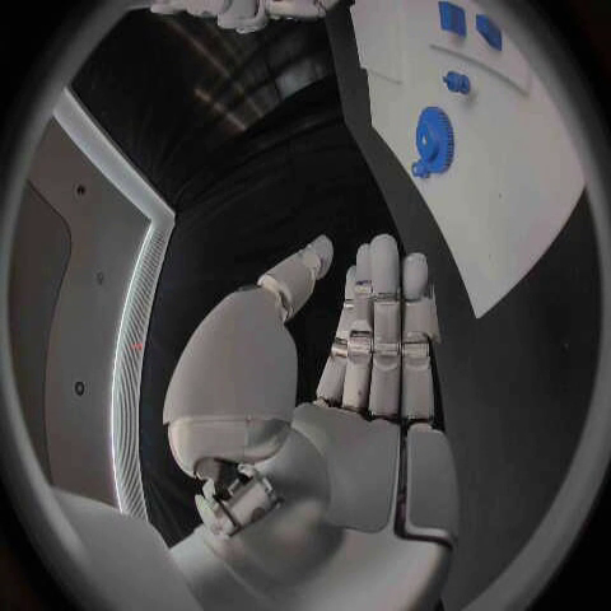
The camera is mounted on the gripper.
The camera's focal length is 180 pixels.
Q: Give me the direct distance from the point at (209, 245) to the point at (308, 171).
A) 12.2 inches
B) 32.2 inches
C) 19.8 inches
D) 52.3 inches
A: B) 32.2 inches
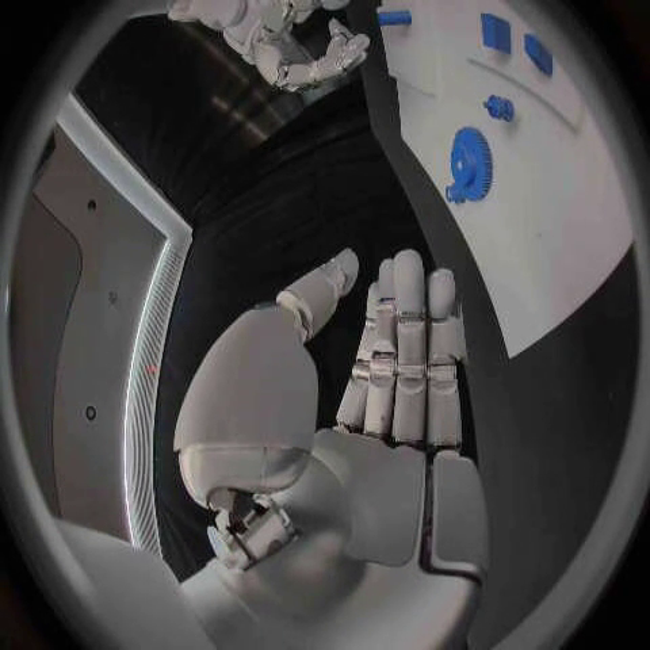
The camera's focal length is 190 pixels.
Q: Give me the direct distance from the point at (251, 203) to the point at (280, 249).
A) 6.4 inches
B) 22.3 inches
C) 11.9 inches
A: B) 22.3 inches
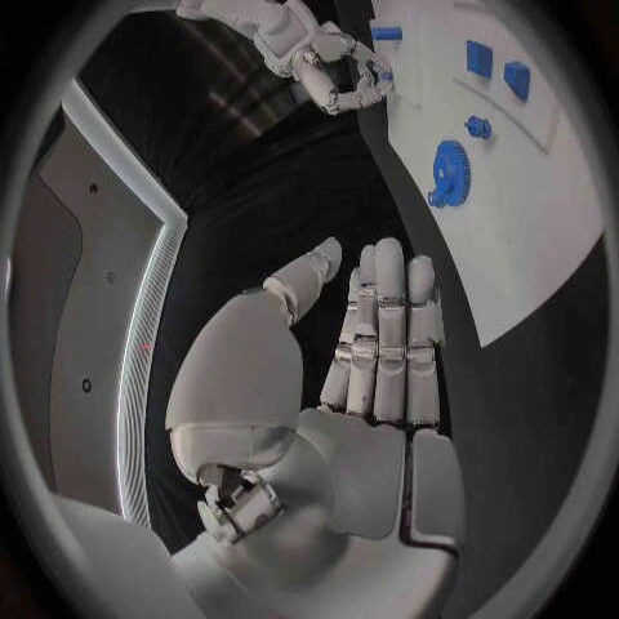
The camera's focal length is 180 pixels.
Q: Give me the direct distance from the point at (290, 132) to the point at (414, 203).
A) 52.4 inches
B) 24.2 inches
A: A) 52.4 inches
